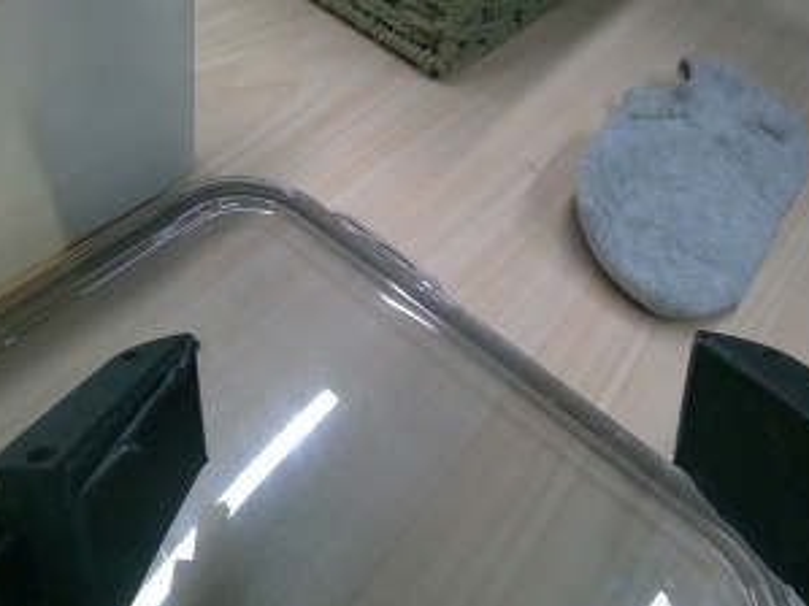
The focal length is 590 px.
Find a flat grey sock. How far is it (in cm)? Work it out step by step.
Position in the image: (691, 190)
Edges: (594, 135), (774, 235)
Size in pixels = √((774 − 594)² + (235 − 135)²) = 206 px
Physical size ≈ 7.9 cm
Depth = focal length × physical size ÷ size in pixels = 590 × 7.9 ÷ 206 = 22.6 cm
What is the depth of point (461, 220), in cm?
19.6
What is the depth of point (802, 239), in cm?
22.7
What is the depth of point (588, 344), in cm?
17.8
